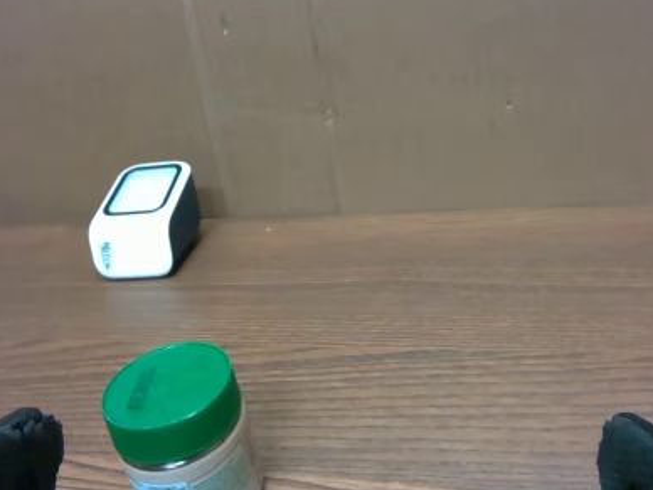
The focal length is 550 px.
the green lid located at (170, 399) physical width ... 0.06 m
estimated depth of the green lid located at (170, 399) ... 0.26 m
